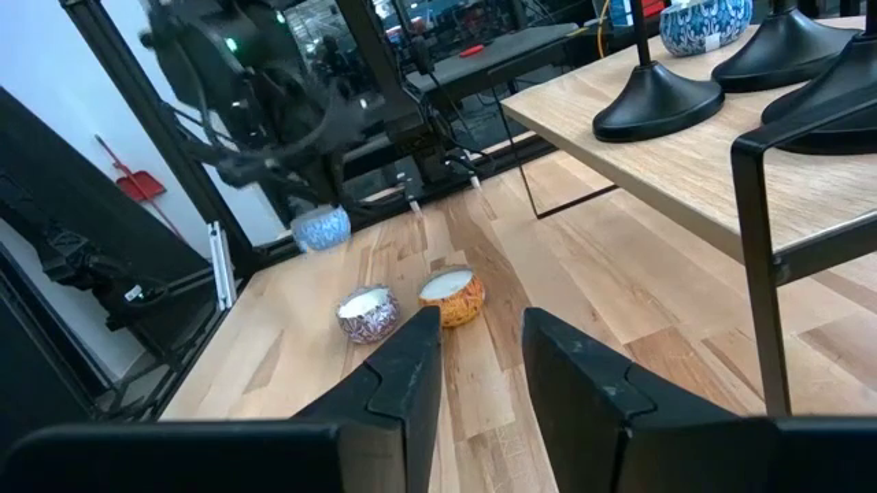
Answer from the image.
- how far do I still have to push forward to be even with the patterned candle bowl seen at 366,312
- 0.284m
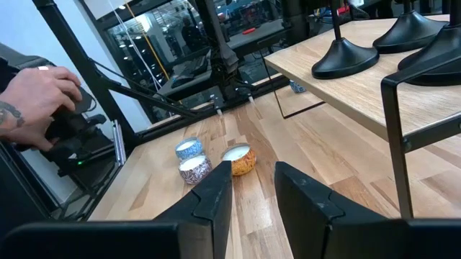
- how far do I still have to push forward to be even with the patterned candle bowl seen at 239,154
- 0.274m
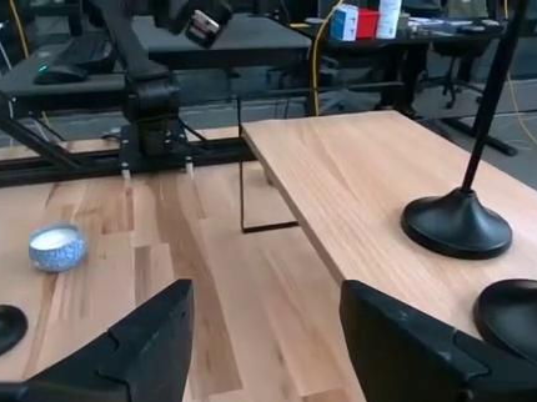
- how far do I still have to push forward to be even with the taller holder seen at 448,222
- 0.151m
